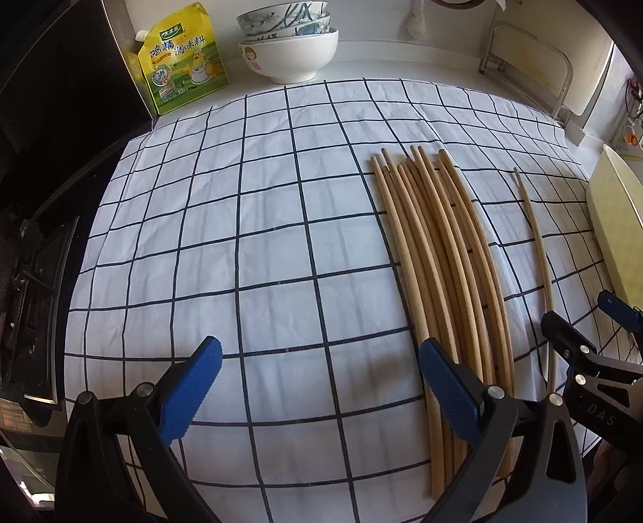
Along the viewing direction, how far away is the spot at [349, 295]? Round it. Around 5 inches.
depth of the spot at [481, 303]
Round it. Around 5 inches.
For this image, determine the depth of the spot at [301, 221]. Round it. Around 6 inches.
